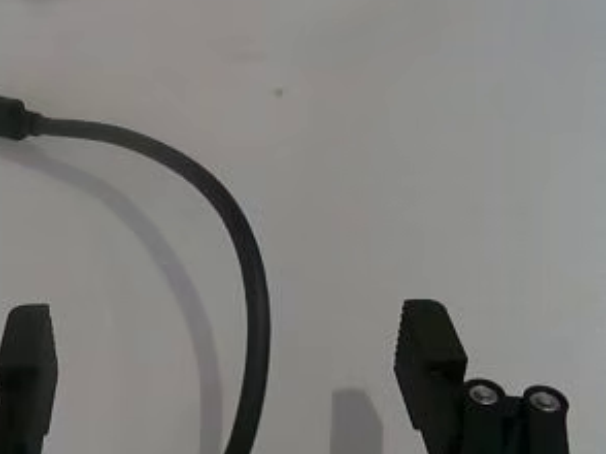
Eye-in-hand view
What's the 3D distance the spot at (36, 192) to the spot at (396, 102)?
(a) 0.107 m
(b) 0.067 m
a
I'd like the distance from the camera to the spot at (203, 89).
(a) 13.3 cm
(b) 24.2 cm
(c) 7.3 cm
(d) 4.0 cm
b
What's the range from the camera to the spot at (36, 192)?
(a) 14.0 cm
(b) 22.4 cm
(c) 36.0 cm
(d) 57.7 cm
b
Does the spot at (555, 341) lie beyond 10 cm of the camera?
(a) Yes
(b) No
a
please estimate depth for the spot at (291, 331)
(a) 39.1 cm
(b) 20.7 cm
b
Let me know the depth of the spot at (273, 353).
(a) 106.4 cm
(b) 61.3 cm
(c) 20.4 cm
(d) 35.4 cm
c
